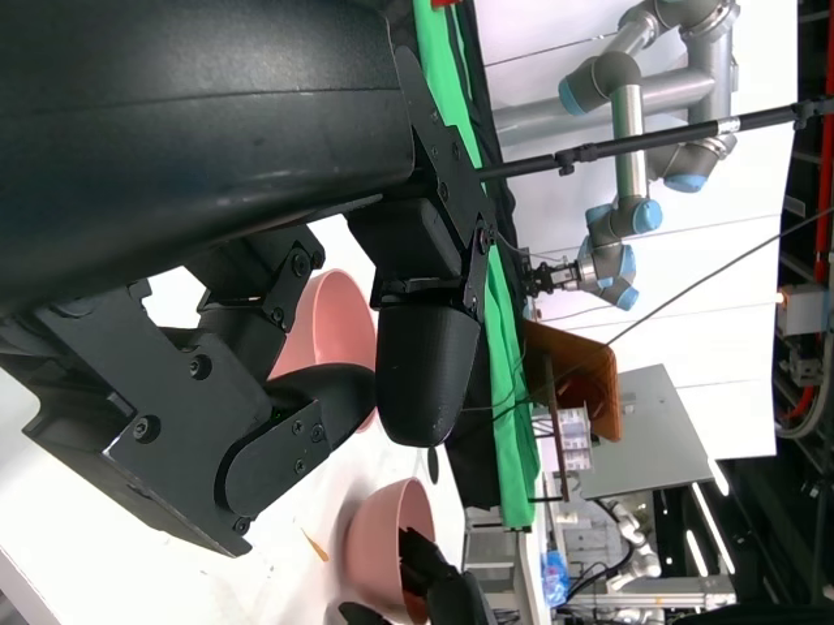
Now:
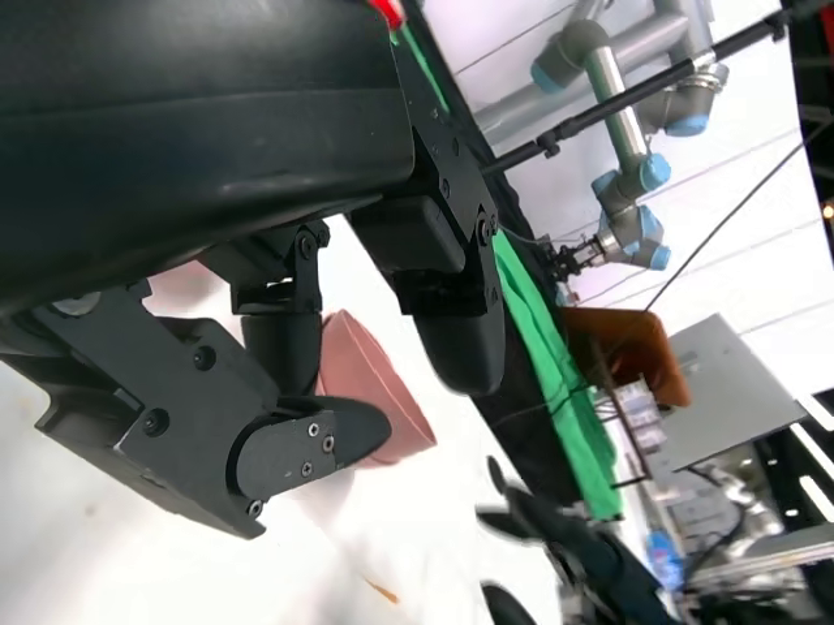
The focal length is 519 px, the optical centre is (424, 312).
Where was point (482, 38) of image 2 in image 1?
[520, 39]
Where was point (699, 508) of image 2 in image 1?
[588, 538]
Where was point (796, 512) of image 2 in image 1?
[672, 561]
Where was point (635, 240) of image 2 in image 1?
[610, 275]
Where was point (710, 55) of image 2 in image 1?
[735, 123]
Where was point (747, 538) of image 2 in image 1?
[628, 574]
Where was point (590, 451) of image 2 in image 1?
[519, 461]
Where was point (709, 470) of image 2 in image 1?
[613, 506]
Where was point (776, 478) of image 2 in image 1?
[664, 527]
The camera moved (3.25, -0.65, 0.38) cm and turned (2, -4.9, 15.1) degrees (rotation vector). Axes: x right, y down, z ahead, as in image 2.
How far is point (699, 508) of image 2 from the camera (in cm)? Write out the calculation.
In image 1: (588, 538)
Lens distortion: small
With the camera's turn undone = (588, 538) rotated by (-2, 4.9, -15.1) degrees = (700, 509)
Shift in x = 700 - 699 = 1 px, too small to triangulate
Depth by eye ~ 433.7 cm
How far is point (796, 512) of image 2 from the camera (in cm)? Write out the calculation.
In image 1: (672, 561)
Lens distortion: small
With the camera's turn undone = (672, 561) rotated by (-2, 4.9, -15.1) degrees = (797, 512)
Shift in x = 797 - 796 = 1 px, too small to triangulate
Depth by eye ~ 472.5 cm
